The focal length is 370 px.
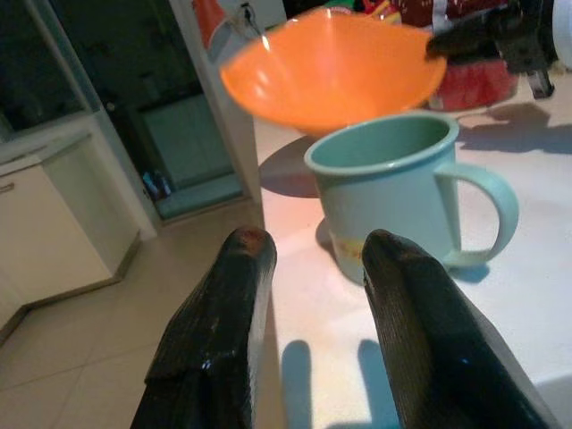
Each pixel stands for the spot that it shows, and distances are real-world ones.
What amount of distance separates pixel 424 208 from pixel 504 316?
6.3 centimetres

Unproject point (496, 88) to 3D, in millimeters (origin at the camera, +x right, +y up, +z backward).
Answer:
(234, 141, -408)

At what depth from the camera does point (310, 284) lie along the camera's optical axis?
0.235m

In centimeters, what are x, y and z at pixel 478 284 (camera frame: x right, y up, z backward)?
(10.2, -3.8, -19.4)

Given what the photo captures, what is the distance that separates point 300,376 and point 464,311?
0.438 ft

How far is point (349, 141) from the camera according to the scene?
0.802 ft

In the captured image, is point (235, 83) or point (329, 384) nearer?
point (329, 384)

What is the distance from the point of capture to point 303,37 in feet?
1.353

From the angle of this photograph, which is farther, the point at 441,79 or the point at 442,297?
the point at 441,79

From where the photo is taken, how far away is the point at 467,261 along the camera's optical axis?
188mm

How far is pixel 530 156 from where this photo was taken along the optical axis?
288 mm

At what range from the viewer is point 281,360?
0.189 metres

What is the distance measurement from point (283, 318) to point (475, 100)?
1.172ft

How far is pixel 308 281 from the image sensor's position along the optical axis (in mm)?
238

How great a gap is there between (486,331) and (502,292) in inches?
5.80

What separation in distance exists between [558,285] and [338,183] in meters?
0.119

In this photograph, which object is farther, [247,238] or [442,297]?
[247,238]

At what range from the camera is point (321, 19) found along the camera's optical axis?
16.25 inches

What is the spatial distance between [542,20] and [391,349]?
0.813ft

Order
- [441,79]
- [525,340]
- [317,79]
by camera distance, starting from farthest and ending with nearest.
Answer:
[317,79] → [441,79] → [525,340]

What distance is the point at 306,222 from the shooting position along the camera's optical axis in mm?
309

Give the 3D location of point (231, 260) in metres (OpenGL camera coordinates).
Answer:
(-0.012, -0.010, -0.077)

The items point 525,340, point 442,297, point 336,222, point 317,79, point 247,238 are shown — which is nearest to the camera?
point 442,297
